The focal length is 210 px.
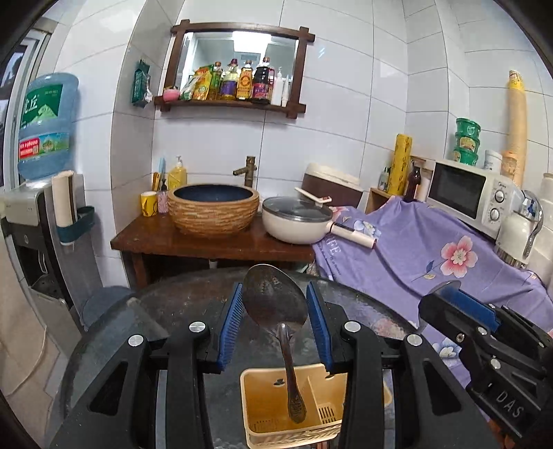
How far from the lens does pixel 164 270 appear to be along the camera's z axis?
863 millimetres

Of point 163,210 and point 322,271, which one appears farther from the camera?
point 163,210

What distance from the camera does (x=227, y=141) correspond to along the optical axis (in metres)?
0.984

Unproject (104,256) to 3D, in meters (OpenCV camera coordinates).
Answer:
(-0.751, 0.107, 0.700)

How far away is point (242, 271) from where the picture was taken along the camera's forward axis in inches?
23.69

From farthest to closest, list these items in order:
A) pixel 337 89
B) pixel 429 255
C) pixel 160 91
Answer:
pixel 337 89
pixel 160 91
pixel 429 255

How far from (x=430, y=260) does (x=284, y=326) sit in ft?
2.632

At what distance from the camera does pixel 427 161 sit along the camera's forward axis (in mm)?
869

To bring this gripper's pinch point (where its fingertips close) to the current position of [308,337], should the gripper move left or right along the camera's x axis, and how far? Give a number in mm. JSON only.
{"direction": "right", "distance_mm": 67}

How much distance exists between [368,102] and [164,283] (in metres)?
1.320

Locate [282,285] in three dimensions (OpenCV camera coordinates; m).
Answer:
(0.005, 0.037, 0.146)

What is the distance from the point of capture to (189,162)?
3.253 ft

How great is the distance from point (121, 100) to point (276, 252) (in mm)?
844

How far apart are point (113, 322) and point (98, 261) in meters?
0.591

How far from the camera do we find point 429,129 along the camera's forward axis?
855 mm

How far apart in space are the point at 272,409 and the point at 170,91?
115.4 centimetres

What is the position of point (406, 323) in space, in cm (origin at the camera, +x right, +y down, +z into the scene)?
(33.5, 23.6, 43.5)

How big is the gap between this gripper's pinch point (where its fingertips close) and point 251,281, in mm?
25

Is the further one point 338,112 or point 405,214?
point 338,112

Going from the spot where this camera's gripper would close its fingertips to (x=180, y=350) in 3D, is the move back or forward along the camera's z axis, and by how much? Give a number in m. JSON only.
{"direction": "back", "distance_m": 0.067}

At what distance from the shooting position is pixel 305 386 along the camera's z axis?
188 mm

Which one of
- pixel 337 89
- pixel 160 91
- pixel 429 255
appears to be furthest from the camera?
pixel 337 89

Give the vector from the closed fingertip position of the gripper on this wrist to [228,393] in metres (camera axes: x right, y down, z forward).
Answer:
(-0.076, 0.224, 0.130)

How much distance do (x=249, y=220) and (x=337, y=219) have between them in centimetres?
34.5

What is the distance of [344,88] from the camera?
94.0cm

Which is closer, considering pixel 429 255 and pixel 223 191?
pixel 429 255

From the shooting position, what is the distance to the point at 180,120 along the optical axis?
35.35 inches
